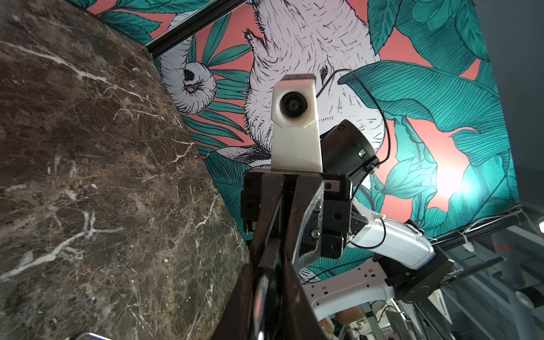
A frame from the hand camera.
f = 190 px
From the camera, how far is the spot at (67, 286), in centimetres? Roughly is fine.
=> 20 cm
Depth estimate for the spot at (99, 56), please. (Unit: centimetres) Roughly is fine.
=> 38 cm
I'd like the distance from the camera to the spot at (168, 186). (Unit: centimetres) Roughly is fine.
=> 42 cm
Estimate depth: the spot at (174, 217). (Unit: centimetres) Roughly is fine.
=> 39 cm
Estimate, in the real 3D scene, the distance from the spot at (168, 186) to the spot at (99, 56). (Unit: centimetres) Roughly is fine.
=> 28 cm
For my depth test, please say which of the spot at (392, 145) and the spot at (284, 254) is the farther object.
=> The spot at (392, 145)
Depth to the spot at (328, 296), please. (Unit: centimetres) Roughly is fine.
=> 40 cm
